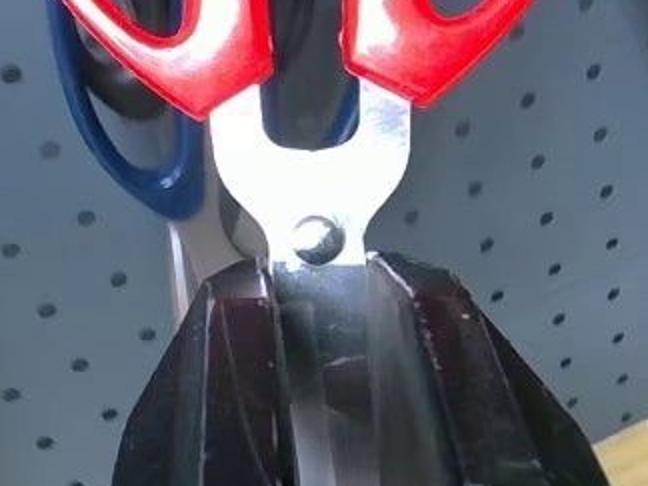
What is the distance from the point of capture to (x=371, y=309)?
9.9 cm

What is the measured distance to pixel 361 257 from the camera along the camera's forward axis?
0.331ft

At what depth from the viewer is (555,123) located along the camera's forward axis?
26.7 cm

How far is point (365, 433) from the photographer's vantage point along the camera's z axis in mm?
102

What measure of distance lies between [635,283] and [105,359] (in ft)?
0.670

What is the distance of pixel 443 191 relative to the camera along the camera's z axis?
10.49 inches

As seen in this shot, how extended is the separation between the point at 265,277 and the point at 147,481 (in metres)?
0.035

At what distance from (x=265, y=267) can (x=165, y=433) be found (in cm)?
3.4

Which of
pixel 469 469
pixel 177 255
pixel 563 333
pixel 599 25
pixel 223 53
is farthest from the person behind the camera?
pixel 563 333

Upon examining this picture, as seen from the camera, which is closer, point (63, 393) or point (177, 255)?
point (177, 255)

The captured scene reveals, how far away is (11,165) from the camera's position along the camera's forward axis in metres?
0.216

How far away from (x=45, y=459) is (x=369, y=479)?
206 mm

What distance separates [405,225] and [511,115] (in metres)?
0.049

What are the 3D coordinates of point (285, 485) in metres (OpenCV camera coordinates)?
(-0.003, 0.020, 0.065)

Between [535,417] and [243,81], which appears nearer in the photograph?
[535,417]

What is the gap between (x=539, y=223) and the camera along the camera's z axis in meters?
0.288

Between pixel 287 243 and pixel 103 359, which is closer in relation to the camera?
pixel 287 243

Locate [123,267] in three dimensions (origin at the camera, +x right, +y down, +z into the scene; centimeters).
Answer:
(-6.3, 0.8, 24.5)

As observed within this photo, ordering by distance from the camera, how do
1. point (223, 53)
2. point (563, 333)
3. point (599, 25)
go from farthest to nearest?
point (563, 333) > point (599, 25) > point (223, 53)

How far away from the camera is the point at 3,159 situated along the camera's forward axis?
0.215 m

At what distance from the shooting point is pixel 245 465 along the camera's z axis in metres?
0.065

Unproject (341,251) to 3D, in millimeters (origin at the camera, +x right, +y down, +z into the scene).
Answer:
(2, 1, 101)
